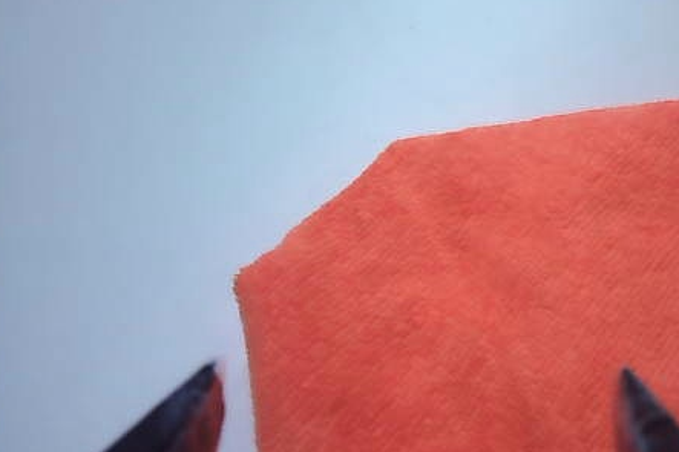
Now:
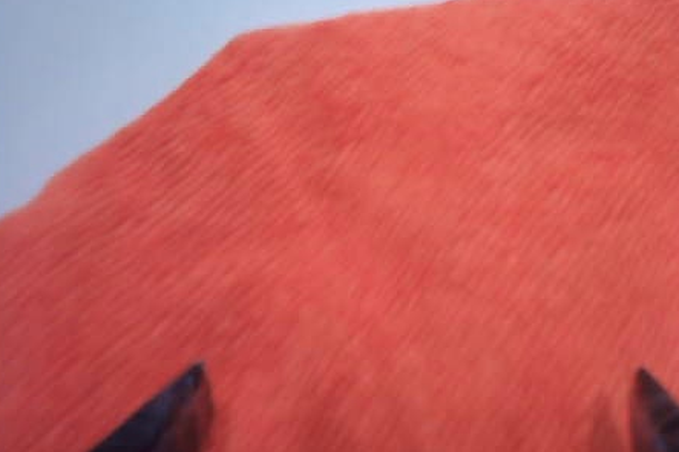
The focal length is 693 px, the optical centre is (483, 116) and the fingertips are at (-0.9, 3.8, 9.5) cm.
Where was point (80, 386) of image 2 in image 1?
[321, 356]
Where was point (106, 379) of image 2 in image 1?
[334, 353]
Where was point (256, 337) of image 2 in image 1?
[419, 335]
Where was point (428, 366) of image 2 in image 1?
[531, 354]
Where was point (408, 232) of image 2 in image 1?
[514, 272]
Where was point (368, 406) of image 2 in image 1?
[495, 377]
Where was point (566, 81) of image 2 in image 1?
[618, 177]
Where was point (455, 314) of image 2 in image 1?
[547, 324]
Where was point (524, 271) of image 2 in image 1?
[592, 299]
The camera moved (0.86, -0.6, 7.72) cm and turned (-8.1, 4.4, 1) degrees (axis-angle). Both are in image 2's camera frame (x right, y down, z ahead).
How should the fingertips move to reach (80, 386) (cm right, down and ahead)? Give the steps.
Match in image 1: (321, 356)
Lens distortion: small
With the camera's turn undone = (321, 356) rotated by (8.1, -4.4, -1) degrees = (274, 258)
Parallax in x = 274 - 80 = 194 px
Pixels from centre = 274 - 483 = -209 px
Depth = (focal length * move right - pixels from centre * move ahead) / parallax = (693 * 0.86 - (-209) * 7.72) / 194 = (595.98 - (-1613.48)) / 194 = 2209.46 / 194 = 11.4 cm
Right of the camera = (x - centre x) * depth / focal length = (80 - 483) * 11.4 / 693 = -6.6 cm
Down from the camera = (y - centre y) * depth / focal length = (386 - 116) * 11.4 / 693 = 4.4 cm
Offset = (right, down, depth) - fingertips = (-6.6, 4.4, 11.4) - (-0.9, 3.8, 9.5) = (-5.7, 0.6, 1.9) cm
Is that point where the fingertips would close? no
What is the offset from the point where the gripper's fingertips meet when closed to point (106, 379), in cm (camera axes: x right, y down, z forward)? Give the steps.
Match in image 1: (334, 353)
Lens distortion: small
With the camera's turn undone = (334, 353) rotated by (8.1, -4.4, -1) degrees = (287, 254)
Parallax in x = 287 - 106 = 181 px
Pixels from centre = 287 - 483 = -196 px
Depth = (focal length * move right - pixels from centre * move ahead) / parallax = (693 * 0.86 - (-196) * 7.72) / 181 = (595.98 - (-1513.12)) / 181 = 2109.1 / 181 = 11.7 cm
Right of the camera = (x - centre x) * depth / focal length = (106 - 483) * 11.7 / 693 = -6.4 cm
Down from the camera = (y - centre y) * depth / focal length = (379 - 116) * 11.7 / 693 = 4.4 cm
Offset = (right, down, depth) - fingertips = (-6.4, 4.4, 11.7) - (-0.9, 3.8, 9.5) = (-5.5, 0.6, 2.2) cm
Is that point where the fingertips would close? no
